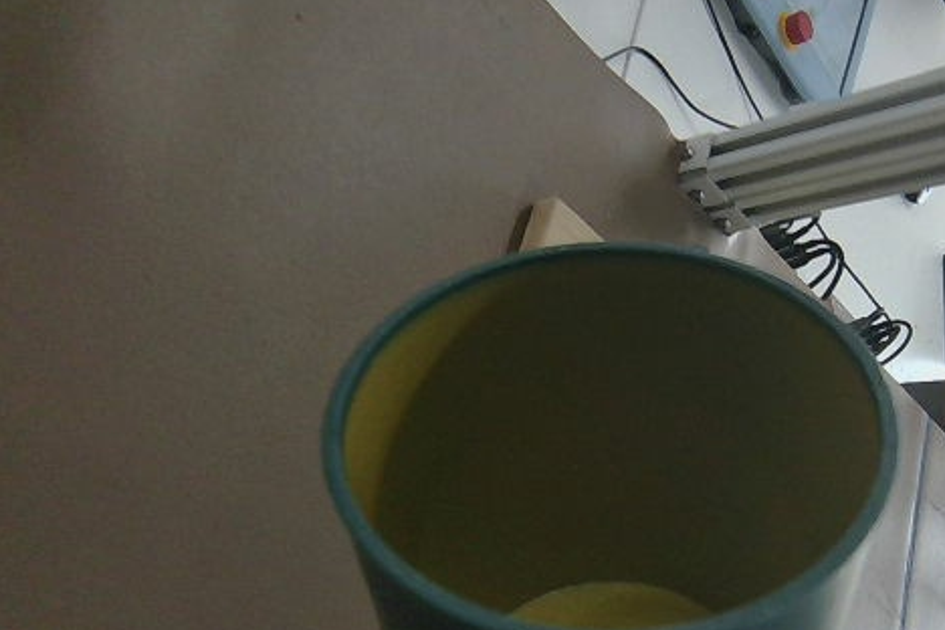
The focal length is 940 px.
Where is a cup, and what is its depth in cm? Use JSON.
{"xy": [635, 582], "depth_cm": 19.5}
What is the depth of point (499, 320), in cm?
15.8
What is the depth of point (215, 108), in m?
0.366
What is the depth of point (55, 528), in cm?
31.4
